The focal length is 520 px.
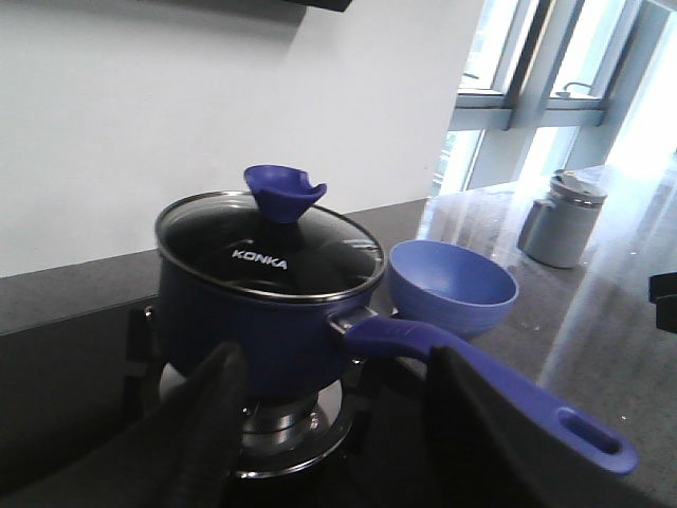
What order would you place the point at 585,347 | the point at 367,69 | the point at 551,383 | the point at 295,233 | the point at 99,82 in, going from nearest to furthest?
the point at 295,233 < the point at 99,82 < the point at 551,383 < the point at 585,347 < the point at 367,69

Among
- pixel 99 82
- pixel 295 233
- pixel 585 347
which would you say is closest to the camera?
pixel 295 233

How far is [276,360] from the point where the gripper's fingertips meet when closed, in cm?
22.2

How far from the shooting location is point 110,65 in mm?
507

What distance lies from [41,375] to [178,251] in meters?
0.185

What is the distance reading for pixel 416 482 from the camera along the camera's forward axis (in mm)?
383

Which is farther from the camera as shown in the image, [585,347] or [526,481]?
[585,347]

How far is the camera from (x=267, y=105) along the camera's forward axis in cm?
65.5

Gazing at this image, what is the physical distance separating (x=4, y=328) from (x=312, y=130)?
43.4cm

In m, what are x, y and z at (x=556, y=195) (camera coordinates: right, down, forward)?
(0.331, -0.057, 0.796)

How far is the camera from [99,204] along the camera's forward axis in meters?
0.557

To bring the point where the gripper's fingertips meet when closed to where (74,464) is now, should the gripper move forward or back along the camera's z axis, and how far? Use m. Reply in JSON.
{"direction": "back", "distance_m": 0.050}

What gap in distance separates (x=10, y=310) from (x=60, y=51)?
0.781ft

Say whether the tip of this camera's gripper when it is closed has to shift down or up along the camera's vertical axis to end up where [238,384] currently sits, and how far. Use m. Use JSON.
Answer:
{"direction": "down", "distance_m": 0.055}

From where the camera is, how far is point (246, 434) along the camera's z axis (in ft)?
1.228

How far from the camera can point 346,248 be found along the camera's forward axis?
1.230 feet

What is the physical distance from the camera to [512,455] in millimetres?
77

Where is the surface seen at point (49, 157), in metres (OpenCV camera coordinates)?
(-0.276, -0.072, 0.501)

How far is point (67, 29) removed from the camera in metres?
0.469

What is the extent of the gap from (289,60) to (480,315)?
38.2cm

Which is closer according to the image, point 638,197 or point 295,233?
point 295,233

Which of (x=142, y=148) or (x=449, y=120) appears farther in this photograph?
(x=449, y=120)

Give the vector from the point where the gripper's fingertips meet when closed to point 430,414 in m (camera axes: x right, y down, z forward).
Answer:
(0.021, 0.008, 0.004)

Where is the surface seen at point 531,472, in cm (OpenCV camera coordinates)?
(2.6, 3.2, 7.1)

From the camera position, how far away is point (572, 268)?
825 millimetres

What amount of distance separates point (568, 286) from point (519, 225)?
0.214 metres

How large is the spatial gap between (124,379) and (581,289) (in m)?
0.626
